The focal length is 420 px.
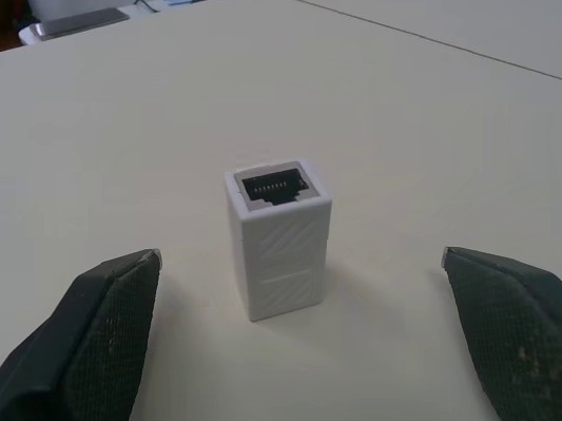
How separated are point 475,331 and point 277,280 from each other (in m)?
0.044

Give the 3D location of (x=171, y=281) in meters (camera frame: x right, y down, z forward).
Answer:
(-0.031, 0.020, 0.115)

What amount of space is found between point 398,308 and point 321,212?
0.126 feet

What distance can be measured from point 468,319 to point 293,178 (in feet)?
0.161

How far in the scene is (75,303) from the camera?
67 mm

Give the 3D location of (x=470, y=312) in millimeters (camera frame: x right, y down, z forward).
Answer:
(40, 22, 88)

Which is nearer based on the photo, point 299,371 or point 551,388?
point 551,388

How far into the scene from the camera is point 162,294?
0.367 feet

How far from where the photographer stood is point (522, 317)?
70mm

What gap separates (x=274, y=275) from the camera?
0.320 ft

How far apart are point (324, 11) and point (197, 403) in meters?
0.310

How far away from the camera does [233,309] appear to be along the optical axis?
109 mm

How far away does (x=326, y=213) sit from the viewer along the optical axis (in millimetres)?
92

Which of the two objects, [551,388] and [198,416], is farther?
[198,416]

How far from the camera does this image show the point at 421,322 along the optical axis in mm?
106

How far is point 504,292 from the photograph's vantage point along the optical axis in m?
0.075

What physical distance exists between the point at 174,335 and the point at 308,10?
295 mm

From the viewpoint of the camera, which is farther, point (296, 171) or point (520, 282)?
point (296, 171)

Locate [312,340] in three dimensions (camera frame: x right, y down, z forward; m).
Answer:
(0.008, 0.032, 0.103)

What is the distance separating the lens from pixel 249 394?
0.303ft

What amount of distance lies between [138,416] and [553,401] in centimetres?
7.8
